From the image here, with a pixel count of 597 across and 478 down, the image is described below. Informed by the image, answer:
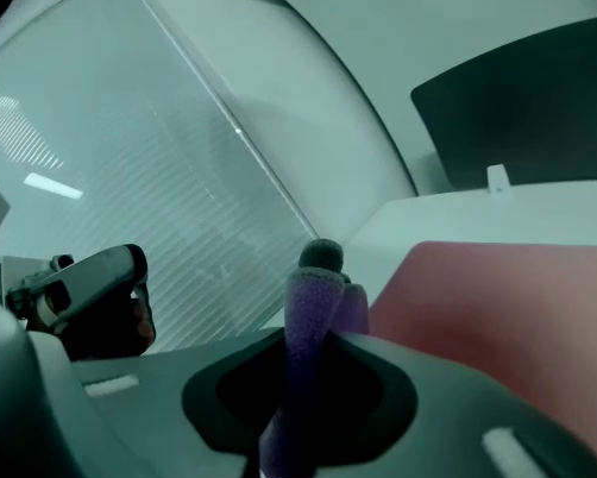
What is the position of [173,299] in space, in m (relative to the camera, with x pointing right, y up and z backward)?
(-0.292, -0.137, -0.362)

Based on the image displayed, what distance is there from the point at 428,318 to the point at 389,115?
1.925 ft

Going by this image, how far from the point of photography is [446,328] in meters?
0.151

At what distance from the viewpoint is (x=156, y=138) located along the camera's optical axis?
0.336 metres

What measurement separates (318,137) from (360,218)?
0.262 meters

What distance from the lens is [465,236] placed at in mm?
231

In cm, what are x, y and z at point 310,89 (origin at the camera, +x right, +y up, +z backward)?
(3.2, 44.2, -44.6)

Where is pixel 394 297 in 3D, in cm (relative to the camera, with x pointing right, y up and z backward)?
(14.1, -8.7, -23.8)

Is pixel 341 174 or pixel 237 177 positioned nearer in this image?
pixel 237 177

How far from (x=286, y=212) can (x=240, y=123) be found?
0.828ft

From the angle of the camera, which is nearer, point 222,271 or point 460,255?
point 460,255

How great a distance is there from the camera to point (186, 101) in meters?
0.352

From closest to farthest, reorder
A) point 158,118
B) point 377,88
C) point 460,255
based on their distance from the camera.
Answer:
point 460,255
point 158,118
point 377,88

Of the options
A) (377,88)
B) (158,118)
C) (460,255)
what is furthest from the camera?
(377,88)

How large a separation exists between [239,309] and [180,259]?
18.5cm

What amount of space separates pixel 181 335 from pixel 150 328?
12.66 inches

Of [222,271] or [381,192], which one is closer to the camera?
[222,271]

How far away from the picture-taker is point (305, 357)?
83 mm

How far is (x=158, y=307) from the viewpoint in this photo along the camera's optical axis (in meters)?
0.348

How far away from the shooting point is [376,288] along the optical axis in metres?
0.281

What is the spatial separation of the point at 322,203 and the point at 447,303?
14.41 inches

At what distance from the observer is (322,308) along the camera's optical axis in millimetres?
86

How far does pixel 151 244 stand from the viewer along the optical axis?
1.140 ft
